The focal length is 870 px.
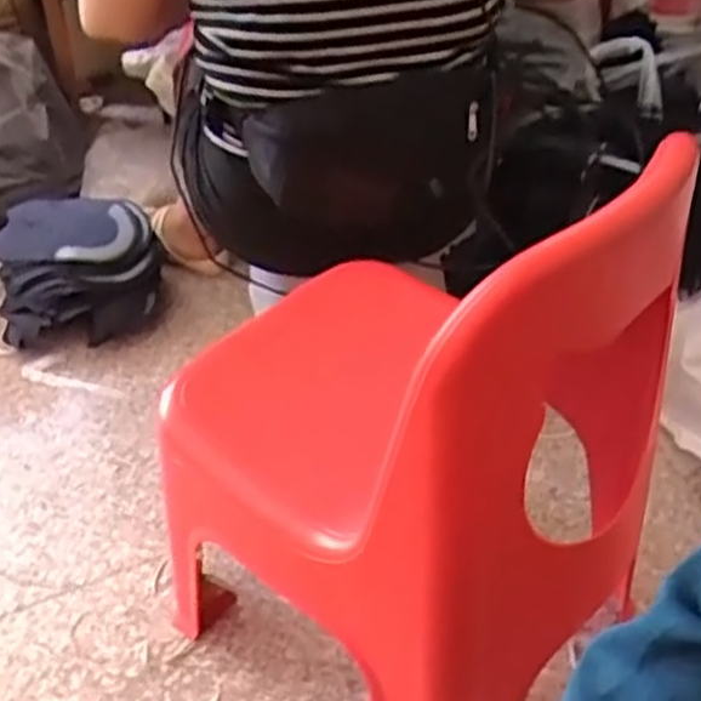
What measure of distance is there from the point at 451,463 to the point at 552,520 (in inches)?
21.21

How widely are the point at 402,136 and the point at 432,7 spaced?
5.18 inches

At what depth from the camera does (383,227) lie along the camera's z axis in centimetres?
100.9

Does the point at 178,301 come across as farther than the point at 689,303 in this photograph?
Yes

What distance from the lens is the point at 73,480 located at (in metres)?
1.139

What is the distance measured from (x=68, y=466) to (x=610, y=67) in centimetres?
103.8

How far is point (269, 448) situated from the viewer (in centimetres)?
73.8

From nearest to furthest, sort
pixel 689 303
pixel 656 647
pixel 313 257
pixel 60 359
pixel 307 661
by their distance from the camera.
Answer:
pixel 656 647 < pixel 307 661 < pixel 313 257 < pixel 689 303 < pixel 60 359

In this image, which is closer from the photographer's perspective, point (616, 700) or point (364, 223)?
point (616, 700)

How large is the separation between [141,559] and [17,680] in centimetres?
18.8

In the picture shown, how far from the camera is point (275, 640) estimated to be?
93.2cm

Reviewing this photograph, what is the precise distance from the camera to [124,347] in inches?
52.88

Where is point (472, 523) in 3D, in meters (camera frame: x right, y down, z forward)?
(0.083, 0.118, 0.588)

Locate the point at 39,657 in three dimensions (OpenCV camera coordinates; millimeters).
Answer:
(-343, 338, 936)

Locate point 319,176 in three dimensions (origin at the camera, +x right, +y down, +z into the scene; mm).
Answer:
(-33, -186, 938)

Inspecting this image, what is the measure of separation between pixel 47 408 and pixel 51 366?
0.078 m

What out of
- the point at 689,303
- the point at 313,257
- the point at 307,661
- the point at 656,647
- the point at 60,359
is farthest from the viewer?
the point at 60,359

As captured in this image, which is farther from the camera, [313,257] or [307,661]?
[313,257]

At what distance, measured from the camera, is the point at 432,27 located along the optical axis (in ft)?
3.014

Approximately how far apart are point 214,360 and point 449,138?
38.4 cm

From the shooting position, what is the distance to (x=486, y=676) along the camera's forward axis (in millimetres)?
661

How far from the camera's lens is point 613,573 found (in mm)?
658

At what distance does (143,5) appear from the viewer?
1.038 m
